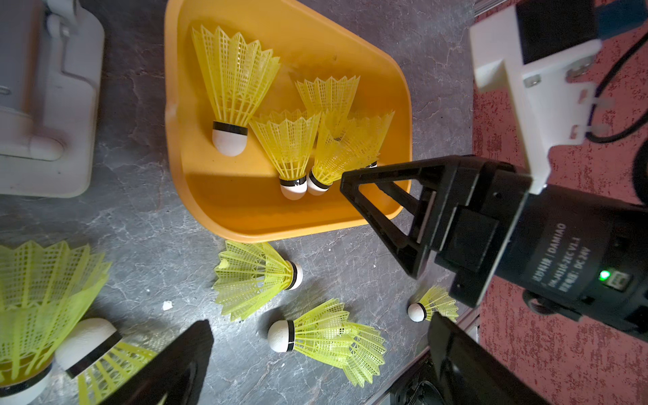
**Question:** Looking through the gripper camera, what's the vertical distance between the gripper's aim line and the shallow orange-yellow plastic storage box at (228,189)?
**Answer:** 0.2 inches up.

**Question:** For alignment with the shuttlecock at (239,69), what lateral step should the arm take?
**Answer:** 2.2 inches left.

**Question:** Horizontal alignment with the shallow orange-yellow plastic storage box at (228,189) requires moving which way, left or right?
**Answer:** Left.

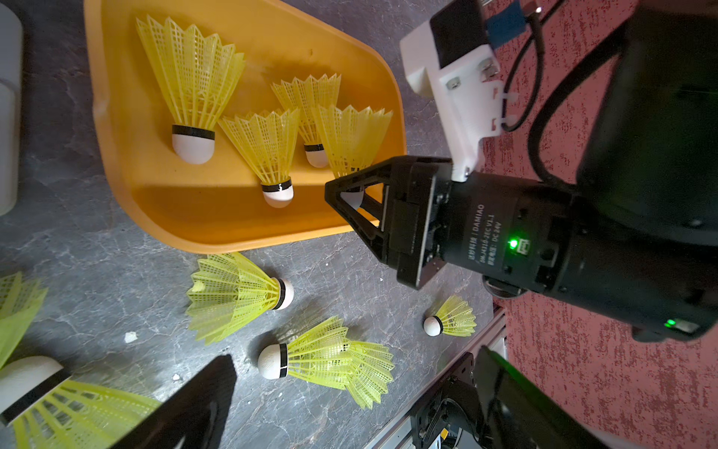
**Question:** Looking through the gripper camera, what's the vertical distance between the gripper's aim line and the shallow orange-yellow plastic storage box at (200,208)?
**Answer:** 0.3 inches up.

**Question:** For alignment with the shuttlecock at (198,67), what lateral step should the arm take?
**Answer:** 4.0 inches left.

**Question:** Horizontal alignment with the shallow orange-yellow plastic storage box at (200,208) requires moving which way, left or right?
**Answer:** Left.

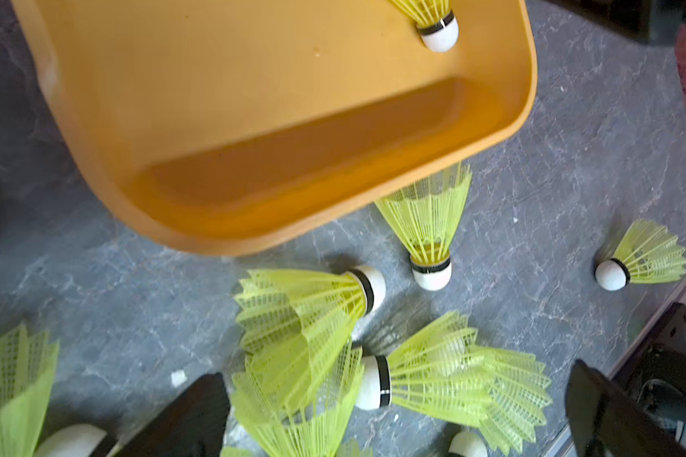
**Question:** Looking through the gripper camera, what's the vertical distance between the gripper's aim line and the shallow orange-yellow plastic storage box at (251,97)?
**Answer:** 1.1 inches up.

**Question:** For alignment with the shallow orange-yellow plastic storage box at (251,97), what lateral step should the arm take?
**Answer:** 3.2 inches left.

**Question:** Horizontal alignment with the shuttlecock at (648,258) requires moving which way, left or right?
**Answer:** Right.

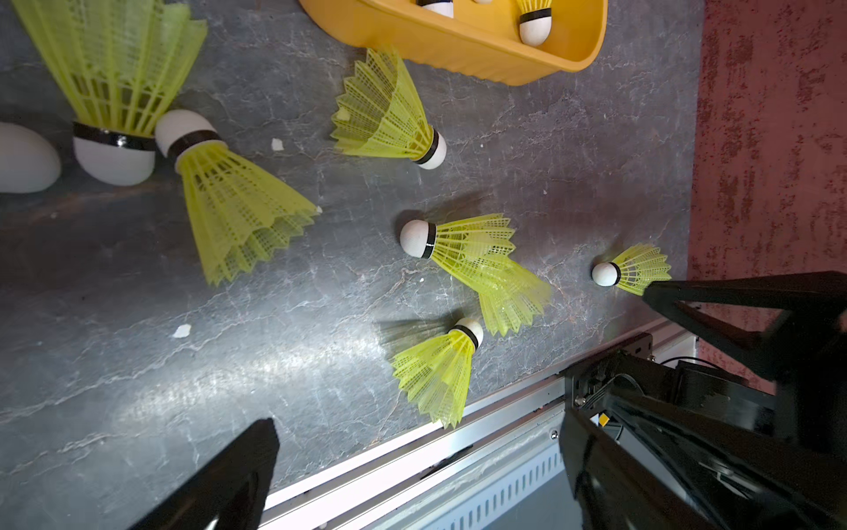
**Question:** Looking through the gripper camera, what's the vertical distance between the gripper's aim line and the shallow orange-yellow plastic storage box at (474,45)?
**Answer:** 4.7 inches up.

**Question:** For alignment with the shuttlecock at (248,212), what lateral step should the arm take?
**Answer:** 3.0 inches left.

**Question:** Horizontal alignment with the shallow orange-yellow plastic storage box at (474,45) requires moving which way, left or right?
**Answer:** Right.

